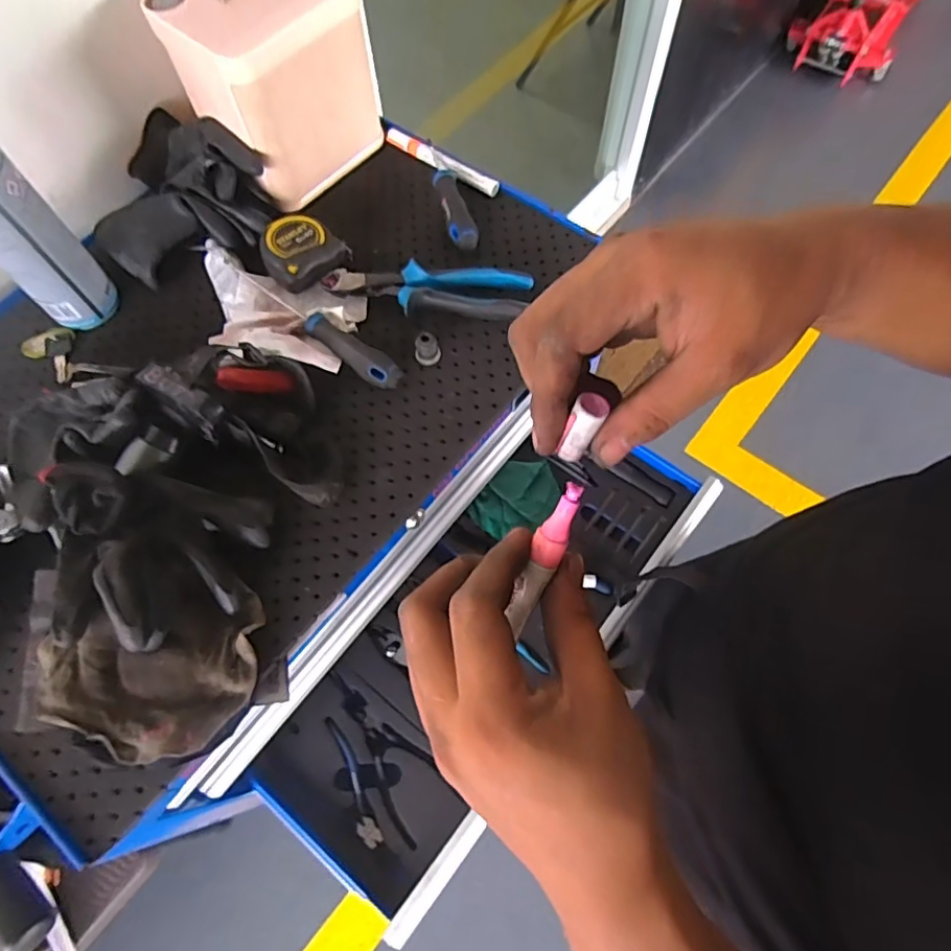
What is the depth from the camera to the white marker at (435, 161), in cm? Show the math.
Edges: (385, 131), (498, 193)
Real size parallel to the image plane ≈ 14.1 cm
Apparent size = √((498 - 385)² + (193 - 131)²) = 129 px
Focal length ≈ 580 px
Depth = focal length × real size / apparent size = 580 × 14.1 / 129 = 63.4 cm
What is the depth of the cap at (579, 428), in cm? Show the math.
Edges: (598, 394), (564, 462)
Real size parallel to the image plane ≈ 3.3 cm
Apparent size = √((598 - 564)² + (462 - 394)²) = 76 px
Depth = focal length × real size / apparent size = 580 × 3.3 / 76 = 25.2 cm
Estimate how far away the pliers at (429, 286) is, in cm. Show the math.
Edges: (323, 283), (533, 296)
Real size parallel to the image plane ≈ 20.1 cm
Apparent size = √((533 - 323)² + (296 - 283)²) = 210 px
Depth = focal length × real size / apparent size = 580 × 20.1 / 210 = 55.5 cm
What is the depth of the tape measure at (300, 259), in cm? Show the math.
Edges: (268, 274), (336, 236)
Real size parallel to the image plane ≈ 7.6 cm
Apparent size = √((336 - 268)² + (274 - 236)²) = 78 px
Depth = focal length × real size / apparent size = 580 × 7.6 / 78 = 56.5 cm
